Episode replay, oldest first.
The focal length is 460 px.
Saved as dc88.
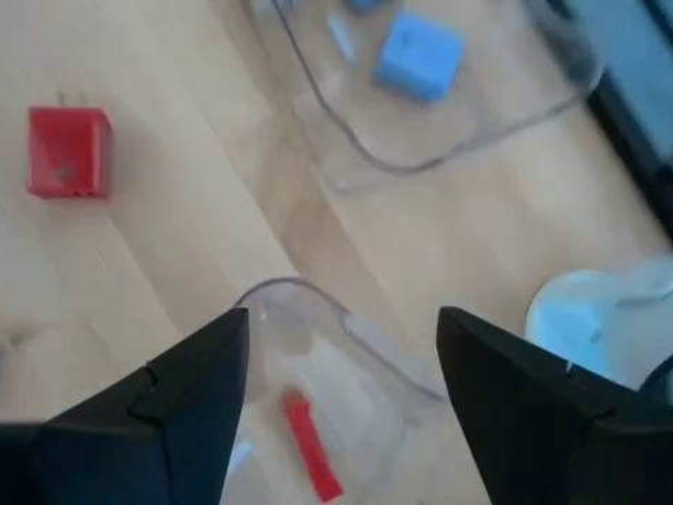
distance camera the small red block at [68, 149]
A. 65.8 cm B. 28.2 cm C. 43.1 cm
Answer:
B
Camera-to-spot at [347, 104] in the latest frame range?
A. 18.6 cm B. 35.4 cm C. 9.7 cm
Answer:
B
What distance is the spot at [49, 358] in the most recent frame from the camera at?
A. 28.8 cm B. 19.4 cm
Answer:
A
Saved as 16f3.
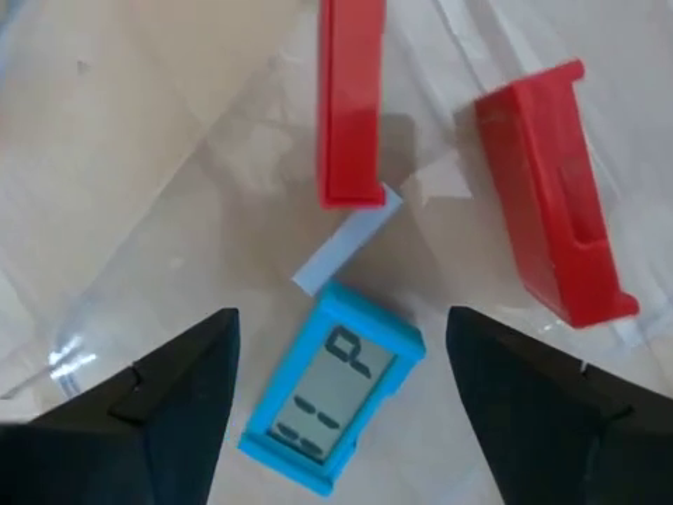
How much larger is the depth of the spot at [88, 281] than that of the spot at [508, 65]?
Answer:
2.1 cm.
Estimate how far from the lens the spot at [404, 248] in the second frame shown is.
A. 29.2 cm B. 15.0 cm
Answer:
B
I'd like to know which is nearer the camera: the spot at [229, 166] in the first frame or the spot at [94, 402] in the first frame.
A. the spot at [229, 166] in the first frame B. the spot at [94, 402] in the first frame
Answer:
B
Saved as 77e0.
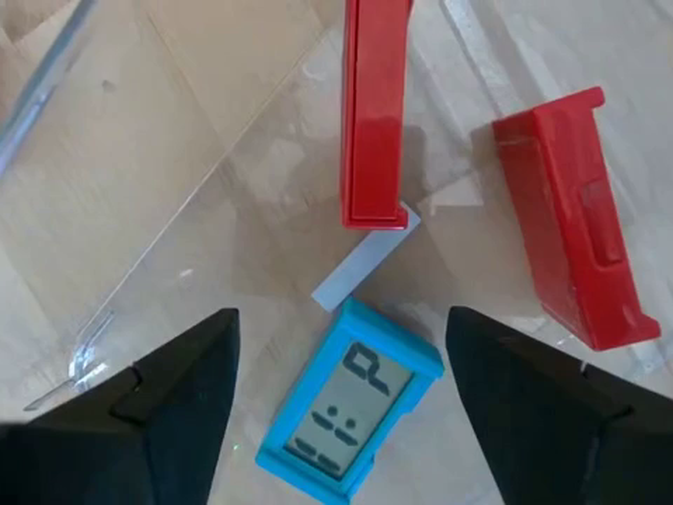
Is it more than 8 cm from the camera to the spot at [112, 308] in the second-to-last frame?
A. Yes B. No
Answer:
A
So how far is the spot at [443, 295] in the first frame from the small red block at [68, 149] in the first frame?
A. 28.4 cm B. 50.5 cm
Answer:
A
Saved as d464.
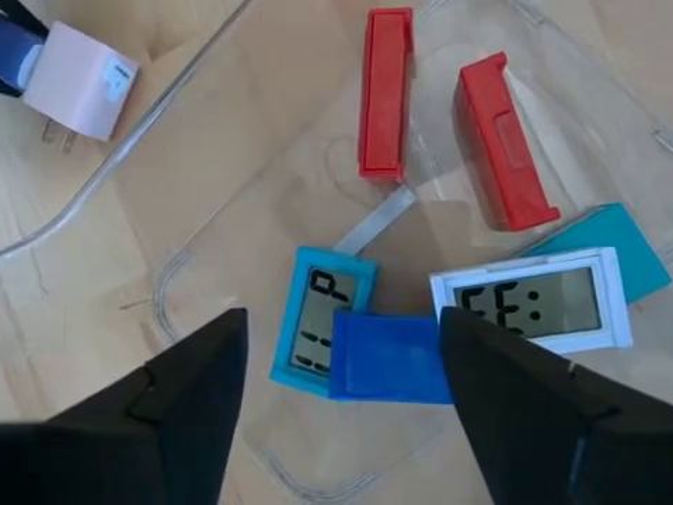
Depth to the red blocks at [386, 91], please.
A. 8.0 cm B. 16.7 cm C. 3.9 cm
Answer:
B
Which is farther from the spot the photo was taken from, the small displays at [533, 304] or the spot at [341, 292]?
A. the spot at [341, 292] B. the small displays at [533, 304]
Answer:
A
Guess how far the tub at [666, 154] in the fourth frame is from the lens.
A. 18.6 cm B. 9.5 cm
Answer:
A
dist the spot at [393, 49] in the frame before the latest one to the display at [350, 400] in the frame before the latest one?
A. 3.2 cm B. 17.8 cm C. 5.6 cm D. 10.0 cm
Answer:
D
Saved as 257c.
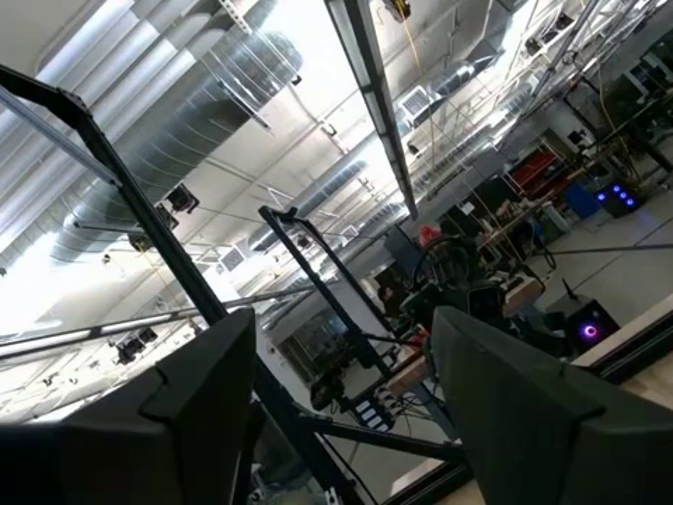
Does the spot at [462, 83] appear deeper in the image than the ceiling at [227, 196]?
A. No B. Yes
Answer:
B
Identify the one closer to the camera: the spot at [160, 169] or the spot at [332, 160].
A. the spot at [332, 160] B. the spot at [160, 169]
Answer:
B
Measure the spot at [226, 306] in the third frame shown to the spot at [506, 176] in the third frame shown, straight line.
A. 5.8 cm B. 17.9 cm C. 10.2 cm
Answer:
C
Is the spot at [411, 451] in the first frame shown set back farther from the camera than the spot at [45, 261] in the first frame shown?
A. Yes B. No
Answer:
A
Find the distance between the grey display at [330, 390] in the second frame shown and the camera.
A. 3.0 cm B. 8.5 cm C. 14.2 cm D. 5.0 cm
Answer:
C
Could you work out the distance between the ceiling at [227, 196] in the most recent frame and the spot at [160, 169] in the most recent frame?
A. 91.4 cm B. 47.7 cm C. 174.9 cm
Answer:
C
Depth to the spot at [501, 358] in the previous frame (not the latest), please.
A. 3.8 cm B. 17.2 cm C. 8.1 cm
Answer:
C
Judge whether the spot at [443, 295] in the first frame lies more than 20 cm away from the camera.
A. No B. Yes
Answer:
B
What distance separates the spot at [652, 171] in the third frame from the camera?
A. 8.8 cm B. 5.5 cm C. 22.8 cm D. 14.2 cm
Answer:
D
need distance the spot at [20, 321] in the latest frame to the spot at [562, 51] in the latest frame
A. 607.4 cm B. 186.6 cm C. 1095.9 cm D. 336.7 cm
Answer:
A
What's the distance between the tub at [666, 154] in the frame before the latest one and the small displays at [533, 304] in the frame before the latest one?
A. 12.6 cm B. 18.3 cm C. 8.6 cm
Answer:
C
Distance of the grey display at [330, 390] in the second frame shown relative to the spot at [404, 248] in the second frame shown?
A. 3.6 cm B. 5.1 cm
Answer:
B
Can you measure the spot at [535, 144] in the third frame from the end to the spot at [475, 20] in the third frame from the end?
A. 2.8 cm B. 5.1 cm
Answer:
B
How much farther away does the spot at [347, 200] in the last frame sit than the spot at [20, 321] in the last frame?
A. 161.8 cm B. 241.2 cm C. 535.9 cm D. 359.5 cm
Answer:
B
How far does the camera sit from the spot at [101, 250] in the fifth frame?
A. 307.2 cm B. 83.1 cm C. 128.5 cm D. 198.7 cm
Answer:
A
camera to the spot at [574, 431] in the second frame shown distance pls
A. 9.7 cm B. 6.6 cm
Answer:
B
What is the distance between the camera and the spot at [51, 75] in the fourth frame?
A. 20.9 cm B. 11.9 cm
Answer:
A
